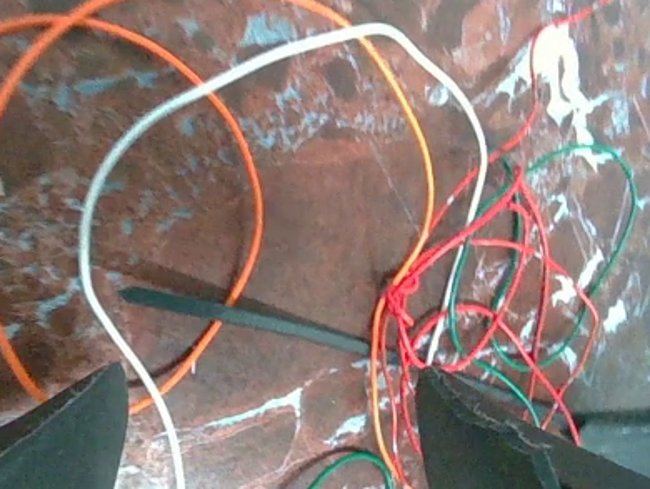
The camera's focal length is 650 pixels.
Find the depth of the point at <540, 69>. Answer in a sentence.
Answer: The z-distance from the camera to the point at <540, 69> is 0.255 m.
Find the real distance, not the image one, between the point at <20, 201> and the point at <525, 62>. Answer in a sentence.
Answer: The distance from the point at <20, 201> to the point at <525, 62> is 0.187 m.
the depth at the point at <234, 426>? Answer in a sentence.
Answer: In camera coordinates, the point at <234, 426> has a depth of 0.179 m.
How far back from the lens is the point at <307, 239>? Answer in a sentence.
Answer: The scene depth at the point at <307, 239> is 0.190 m.
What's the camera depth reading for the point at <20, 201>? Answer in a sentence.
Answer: From the viewpoint of this photo, the point at <20, 201> is 0.136 m away.
